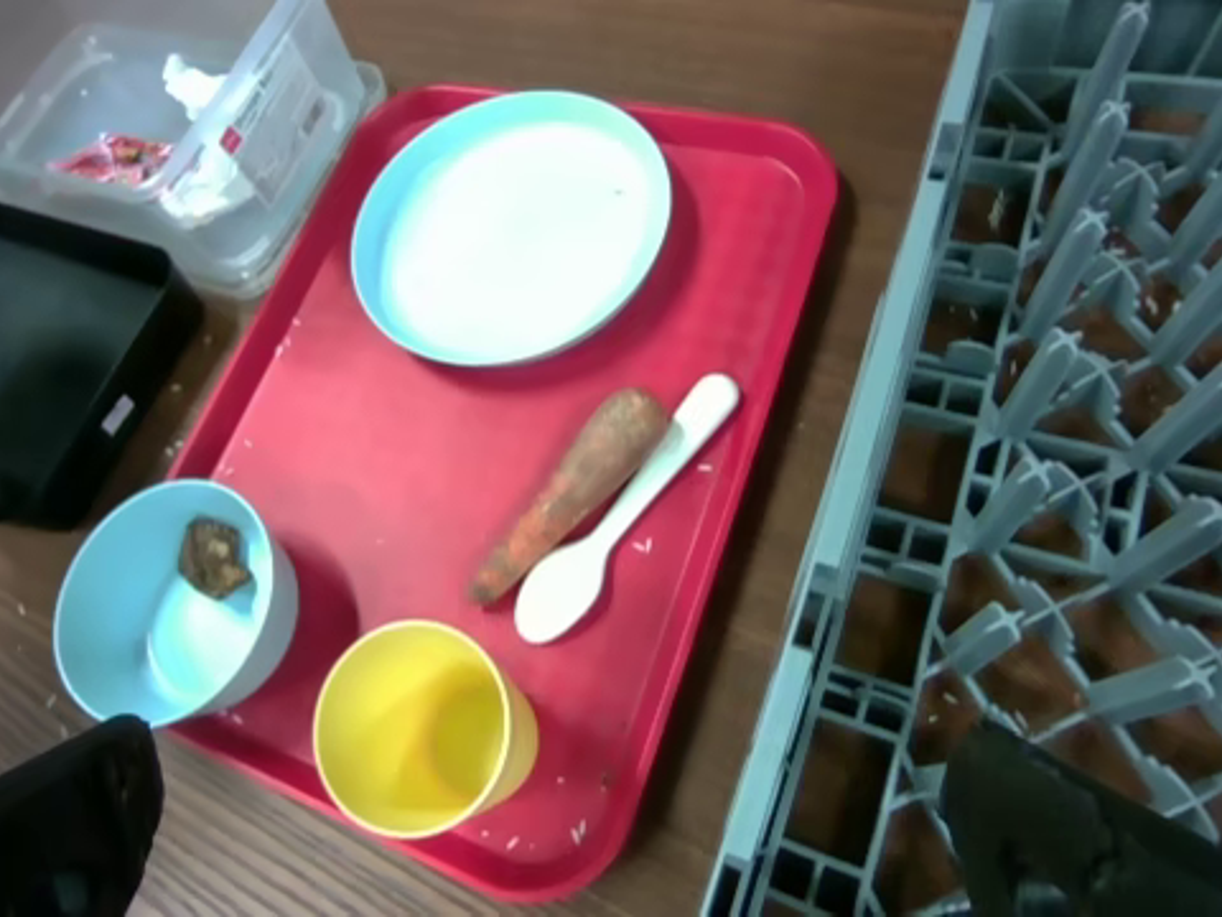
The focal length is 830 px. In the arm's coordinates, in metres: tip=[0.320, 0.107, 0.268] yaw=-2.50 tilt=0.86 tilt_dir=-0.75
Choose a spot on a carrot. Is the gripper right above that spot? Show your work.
Carrot: at (614, 444)
Spot straight below the gripper: (692, 800)
Offset right in the picture ≈ -0.024 m
Offset up in the picture ≈ 0.150 m
Picture right, in the arm's axes = (cos(yaw), sin(yaw)) = (cos(-2.50), sin(-2.50)) = (-0.801, -0.598)
Picture up, in the arm's axes = (-sin(yaw), cos(yaw)) = (0.598, -0.801)
Move = offset right · picture right + offset up · picture up = -0.024 · (-0.801, -0.598) + 0.150 · (0.598, -0.801) = (0.109, -0.106) m
Goal = tip + move = (0.320, 0.107) + (0.109, -0.106) = (0.429, 0.001) m
Length of the move = √(0.109² + (-0.106)²) = 0.152 m
Lined up (within 0.02 m)? 0.152 ≥ 0.02, so no
